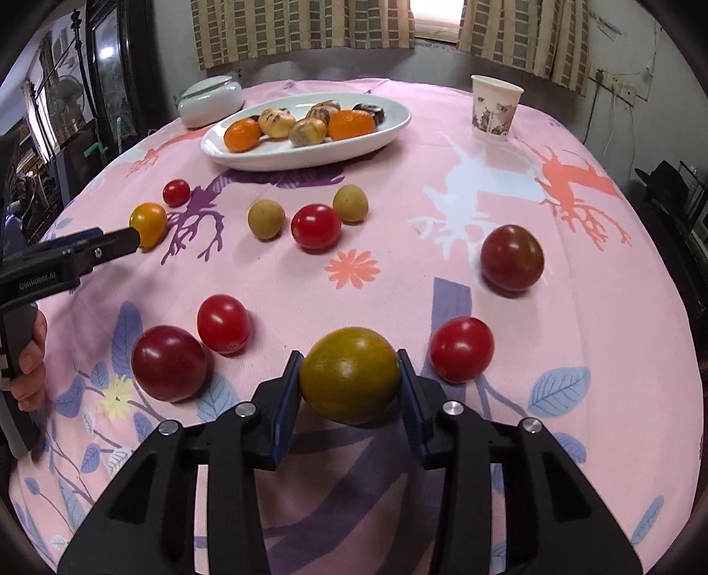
### Ranking the objects by how close they appear to the image's bottom edge, closest first, does the yellow-green tomato at (349, 374) rank above the paper cup?
(A) yes (B) no
(A) yes

### Shove the dark red tomato at (512, 258) away from the yellow-green tomato at (349, 374): does it go left or right in this picture?
(A) left (B) right
(B) right

### Would the lens need a longer focus distance for the paper cup than for the dark red tomato at (512, 258)?
(A) no (B) yes
(B) yes

### If the paper cup started tipping sideways toward the yellow-green tomato at (349, 374), which side of the paper cup, left or right as the camera sees it, would need a brace?
(A) left (B) right
(A) left

### If this photo were turned upside down, which would then appear higher in it: the yellow-green tomato at (349, 374) or the dark red tomato at (512, 258)?
(A) the yellow-green tomato (B) the dark red tomato
(A) the yellow-green tomato

### From the viewpoint of someone looking back toward the camera, is the paper cup on their left or right?
(A) left (B) right
(A) left

